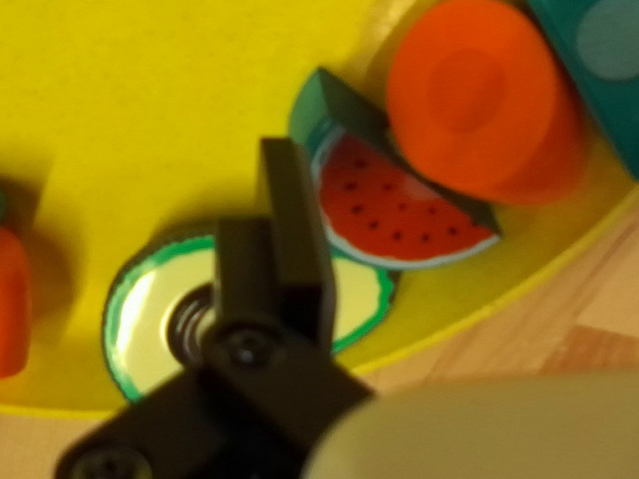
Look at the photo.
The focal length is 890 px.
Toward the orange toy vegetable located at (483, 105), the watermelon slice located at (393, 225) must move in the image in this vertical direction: up.
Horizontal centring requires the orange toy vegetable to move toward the left.
